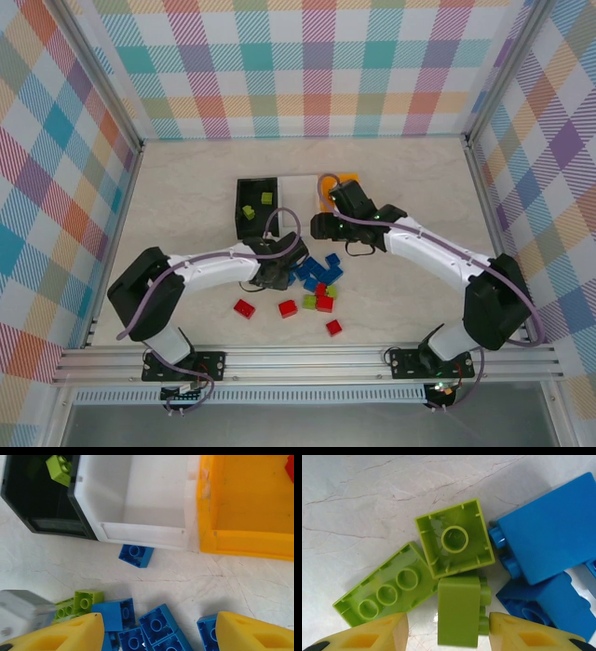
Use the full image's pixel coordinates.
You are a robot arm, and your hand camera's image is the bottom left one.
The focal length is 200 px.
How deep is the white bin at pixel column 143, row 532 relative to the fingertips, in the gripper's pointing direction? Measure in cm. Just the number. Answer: 11.9
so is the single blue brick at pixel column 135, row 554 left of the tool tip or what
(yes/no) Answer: Yes.
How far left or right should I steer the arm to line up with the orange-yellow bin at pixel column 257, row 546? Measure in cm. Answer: right 8.4
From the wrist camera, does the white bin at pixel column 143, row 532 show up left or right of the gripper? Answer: left
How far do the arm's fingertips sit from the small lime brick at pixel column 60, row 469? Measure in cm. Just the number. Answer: 25.7
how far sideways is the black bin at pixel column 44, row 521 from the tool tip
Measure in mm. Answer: left 144
